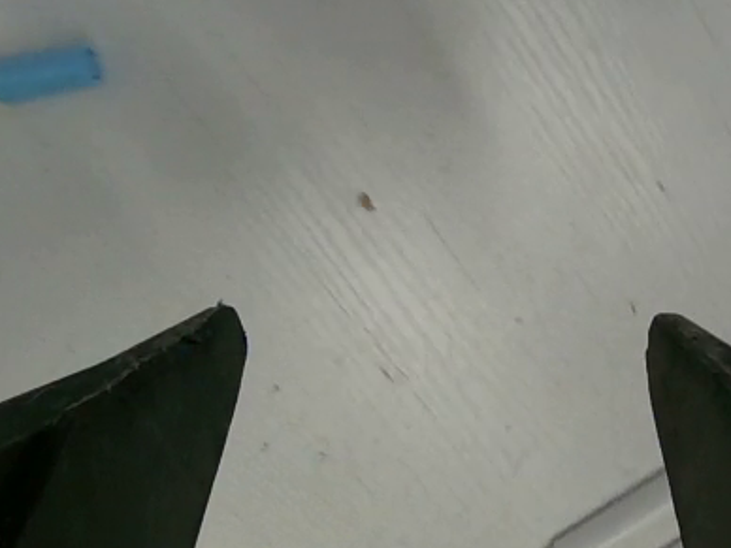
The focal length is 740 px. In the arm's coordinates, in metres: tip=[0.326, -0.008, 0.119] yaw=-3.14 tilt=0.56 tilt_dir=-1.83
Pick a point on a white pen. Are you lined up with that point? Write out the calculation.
White pen: pixel (622, 515)
Where the gripper would land: (405, 187)
Gap right in the image ~ 0.088 m
Gap up in the image ~ -0.148 m
Image right, in the arm's axes = (cos(yaw), sin(yaw)) = (cos(-3.14), sin(-3.14)) = (-1.000, -0.002)
Image up, in the arm's axes = (-sin(yaw), cos(yaw)) = (0.002, -1.000)
Move = gap right * image right + gap up * image up = 0.088 * (-1.000, -0.002) + (-0.148) * (0.002, -1.000) = (-0.088, 0.148) m
Goal = tip + move = (0.326, -0.008) + (-0.088, 0.148) = (0.238, 0.140) m
Length of the move = sqrt((-0.088)**2 + 0.148**2) = 0.172 m
Lined up (within 0.02 m)? 0.172 >= 0.02, so no
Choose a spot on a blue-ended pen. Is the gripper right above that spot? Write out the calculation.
Blue-ended pen: pixel (32, 76)
Where the gripper would land: (405, 187)
Gap right in the image ~ -0.108 m
Gap up in the image ~ 0.040 m
Image right, in the arm's axes = (cos(yaw), sin(yaw)) = (cos(-3.14), sin(-3.14)) = (-1.000, -0.002)
Image up, in the arm's axes = (-sin(yaw), cos(yaw)) = (0.002, -1.000)
Move = gap right * image right + gap up * image up = -0.108 * (-1.000, -0.002) + 0.040 * (0.002, -1.000) = (0.108, -0.040) m
Goal = tip + move = (0.326, -0.008) + (0.108, -0.040) = (0.434, -0.048) m
Length of the move = sqrt(0.108**2 + (-0.040)**2) = 0.115 m
Lined up (within 0.02 m)? 0.115 >= 0.02, so no
